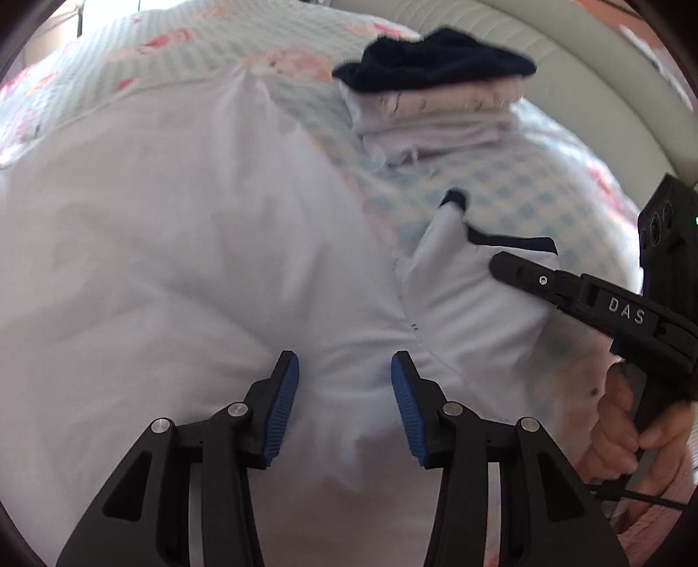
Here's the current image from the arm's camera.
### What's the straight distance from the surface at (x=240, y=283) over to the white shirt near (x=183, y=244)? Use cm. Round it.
Somewhere around 4 centimetres.

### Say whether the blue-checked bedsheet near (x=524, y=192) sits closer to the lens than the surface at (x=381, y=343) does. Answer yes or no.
no

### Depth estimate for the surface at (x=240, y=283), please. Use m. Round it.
The depth is 0.12 metres.

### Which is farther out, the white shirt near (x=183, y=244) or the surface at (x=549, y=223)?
The surface at (x=549, y=223) is more distant.

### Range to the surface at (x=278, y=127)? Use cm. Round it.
I'd say 19 centimetres.

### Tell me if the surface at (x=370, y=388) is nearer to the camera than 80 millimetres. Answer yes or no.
no

